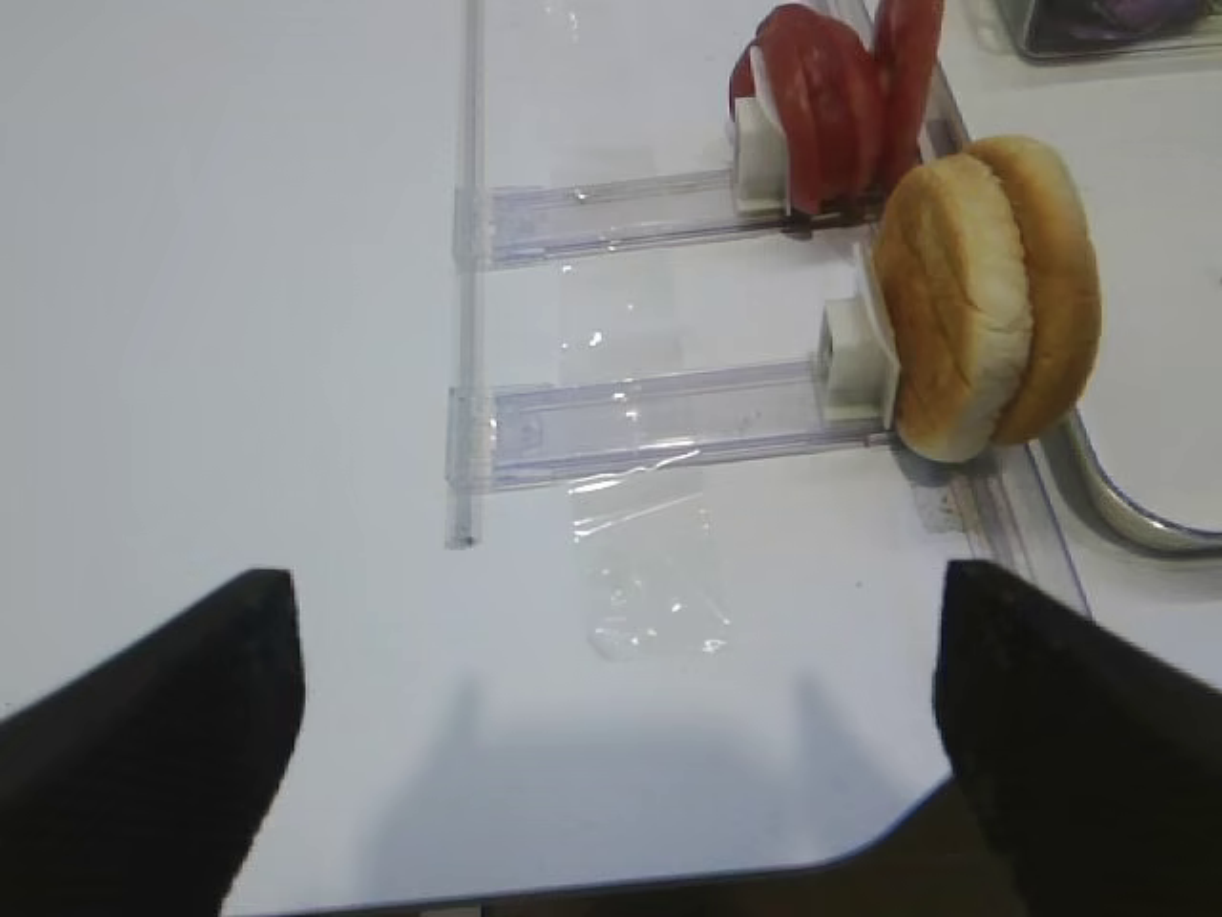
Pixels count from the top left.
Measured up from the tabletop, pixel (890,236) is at 5 centimeters.
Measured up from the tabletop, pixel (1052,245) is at 9 centimeters.
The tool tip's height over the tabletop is 16 centimeters.
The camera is 28 centimeters above the tabletop.
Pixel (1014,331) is 8 centimeters above the tabletop.
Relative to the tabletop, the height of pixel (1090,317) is 8 centimeters.
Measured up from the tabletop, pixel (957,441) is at 4 centimeters.
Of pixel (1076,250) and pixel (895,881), pixel (1076,250) is higher.
